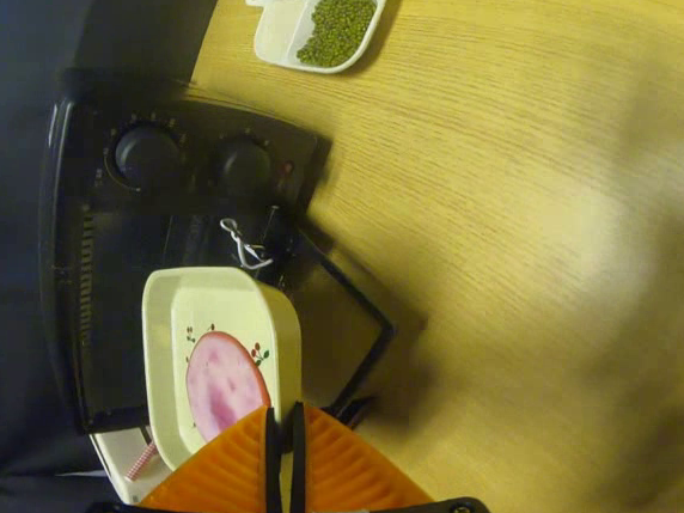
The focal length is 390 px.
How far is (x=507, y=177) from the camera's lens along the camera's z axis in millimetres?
200

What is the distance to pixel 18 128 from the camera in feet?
1.092

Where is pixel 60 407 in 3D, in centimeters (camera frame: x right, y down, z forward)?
(-53.1, 34.4, 54.4)

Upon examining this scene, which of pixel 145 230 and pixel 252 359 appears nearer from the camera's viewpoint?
pixel 252 359

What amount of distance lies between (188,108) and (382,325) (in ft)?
0.595

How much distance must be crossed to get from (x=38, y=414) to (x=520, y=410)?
2.597ft

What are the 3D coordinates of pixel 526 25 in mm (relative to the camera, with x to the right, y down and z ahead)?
(117, -151, 168)

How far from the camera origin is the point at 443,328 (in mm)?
240

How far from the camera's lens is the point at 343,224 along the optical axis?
294 mm

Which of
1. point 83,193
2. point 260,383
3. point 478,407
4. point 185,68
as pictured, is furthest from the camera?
point 185,68

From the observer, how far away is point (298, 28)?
10.88 inches

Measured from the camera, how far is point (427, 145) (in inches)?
9.19

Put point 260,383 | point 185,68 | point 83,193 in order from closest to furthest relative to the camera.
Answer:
point 260,383, point 83,193, point 185,68

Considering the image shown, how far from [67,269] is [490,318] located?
0.863 ft

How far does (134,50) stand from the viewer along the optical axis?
38.0 centimetres

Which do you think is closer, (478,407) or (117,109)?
(117,109)

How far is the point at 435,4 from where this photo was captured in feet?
0.673

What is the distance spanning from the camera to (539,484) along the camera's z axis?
18.3 cm

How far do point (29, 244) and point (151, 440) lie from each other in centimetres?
36.9

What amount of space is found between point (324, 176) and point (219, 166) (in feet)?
0.320

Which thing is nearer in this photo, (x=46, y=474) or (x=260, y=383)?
(x=260, y=383)

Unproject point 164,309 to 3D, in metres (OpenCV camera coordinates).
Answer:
(-0.108, 0.037, 0.215)

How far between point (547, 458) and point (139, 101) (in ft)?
1.115
